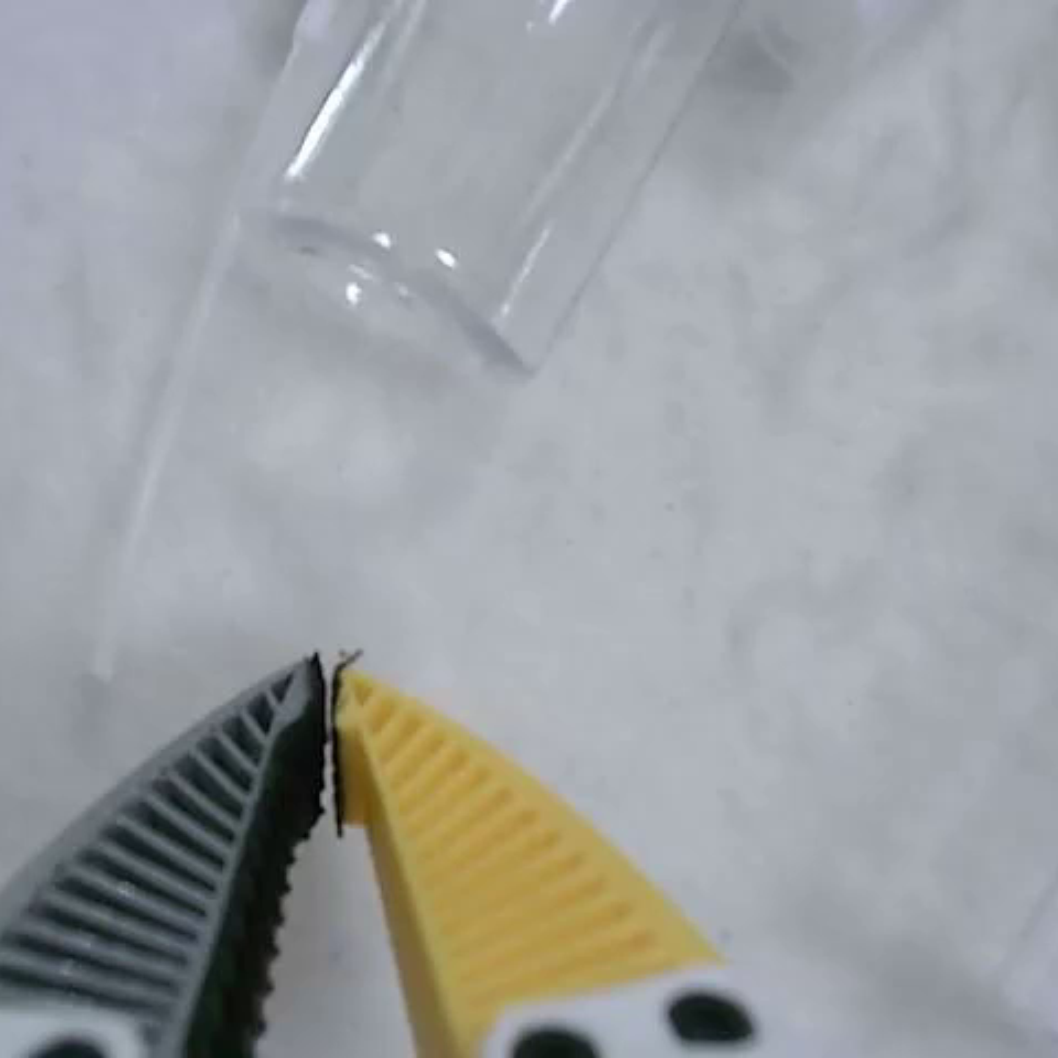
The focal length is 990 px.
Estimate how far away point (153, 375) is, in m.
0.156
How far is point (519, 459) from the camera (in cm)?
14.8
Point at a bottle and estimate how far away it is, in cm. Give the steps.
Pixel: (444, 179)
Edges: (286, 62), (635, 193)
Size in pixels = √((635 − 286)² + (193 − 62)²) = 373 px
Actual size ≈ 5.9 cm
Depth = focal length × actual size / size in pixels = 990 × 5.9 / 373 = 15.7 cm
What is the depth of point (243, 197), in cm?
15.7
